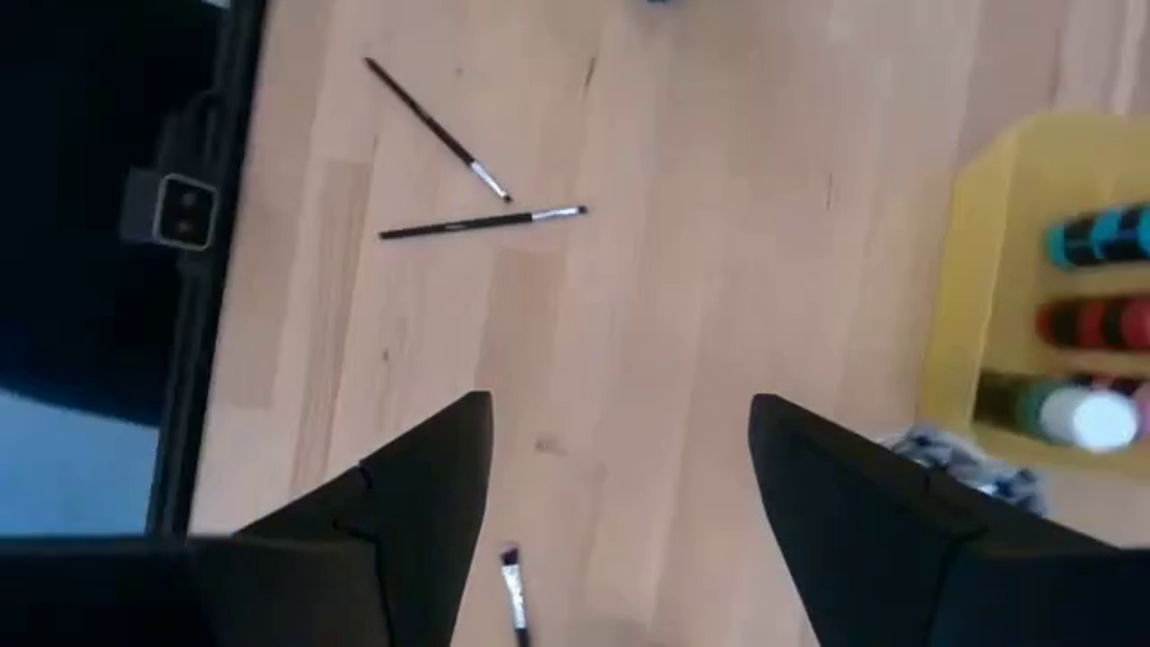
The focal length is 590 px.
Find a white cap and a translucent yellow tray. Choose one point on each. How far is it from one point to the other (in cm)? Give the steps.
White cap: at (1088, 419), depth ≈ 26.4 cm
Translucent yellow tray: at (1064, 168), depth ≈ 36.0 cm
Gap in the image plane ≈ 15.7 cm
Depth gap = 36.0 - 26.4 = 9.6 cm
Total distance = √(gap in the image plane² + depth gap²) = √(15.7² + 9.6²) = 18.4 cm
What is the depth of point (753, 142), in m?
0.38
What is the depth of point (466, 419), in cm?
9.0
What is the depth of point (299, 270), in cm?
40.3
